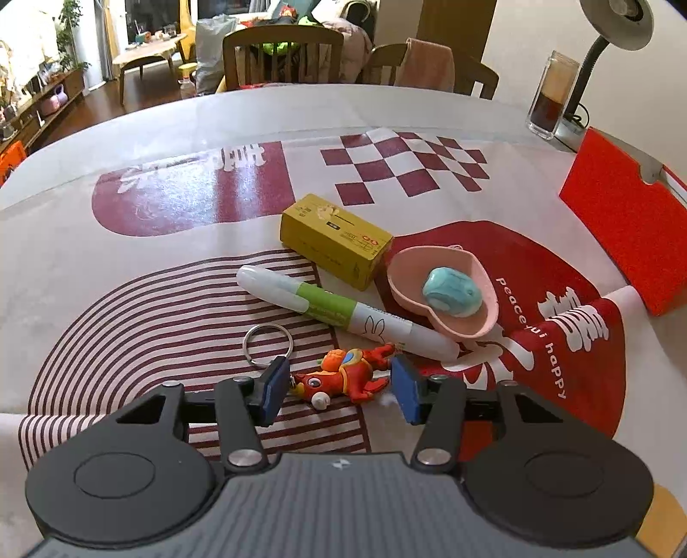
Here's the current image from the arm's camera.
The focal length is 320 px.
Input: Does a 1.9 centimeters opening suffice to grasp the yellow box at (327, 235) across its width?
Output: no
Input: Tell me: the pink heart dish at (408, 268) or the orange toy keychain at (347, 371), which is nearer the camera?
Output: orange toy keychain
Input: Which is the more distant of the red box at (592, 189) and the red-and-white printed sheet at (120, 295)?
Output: red box
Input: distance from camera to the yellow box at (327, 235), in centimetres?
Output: 20.0
